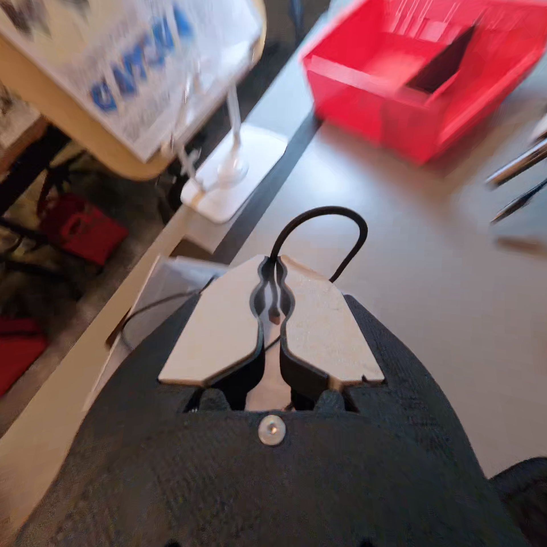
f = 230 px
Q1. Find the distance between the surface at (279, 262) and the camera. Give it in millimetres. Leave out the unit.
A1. 118

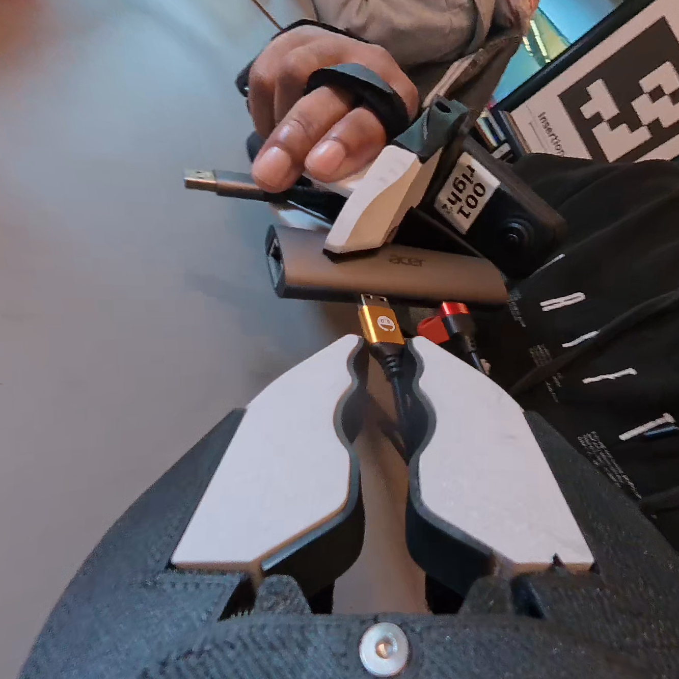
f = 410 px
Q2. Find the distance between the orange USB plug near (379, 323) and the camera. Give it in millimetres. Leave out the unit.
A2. 142

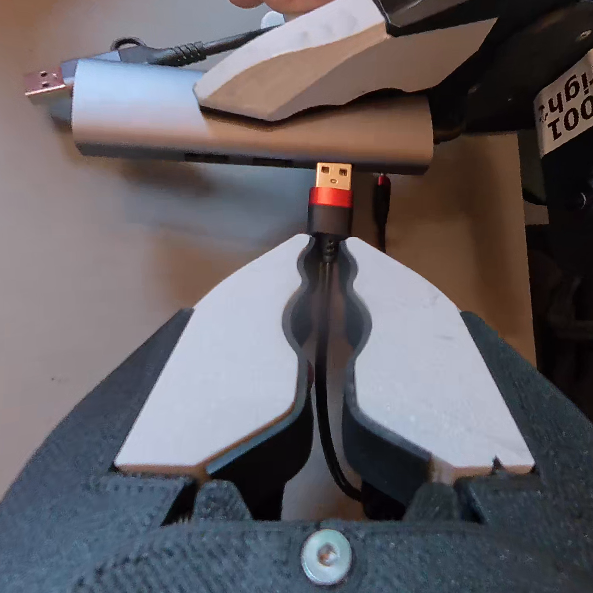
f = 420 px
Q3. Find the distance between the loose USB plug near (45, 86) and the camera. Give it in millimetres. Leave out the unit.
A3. 142

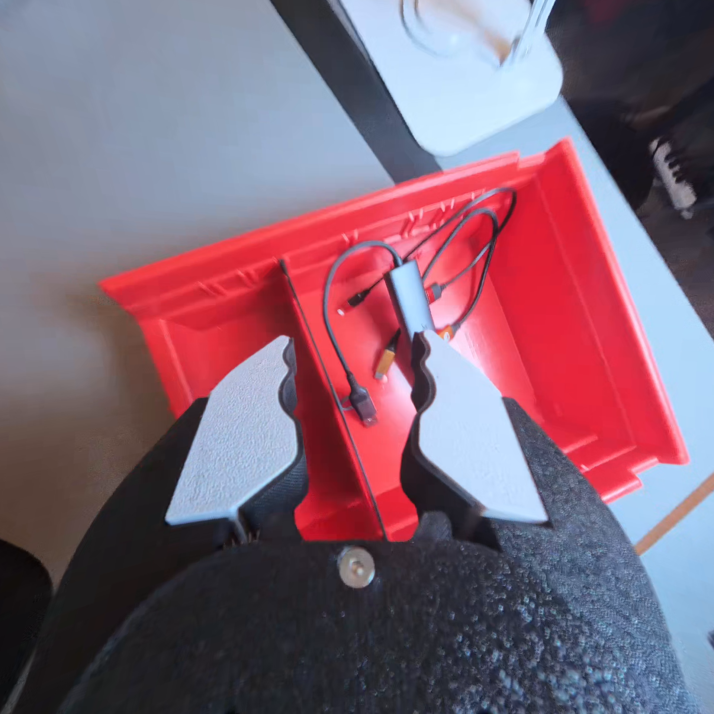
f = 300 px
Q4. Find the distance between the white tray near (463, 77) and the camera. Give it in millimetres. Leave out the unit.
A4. 282

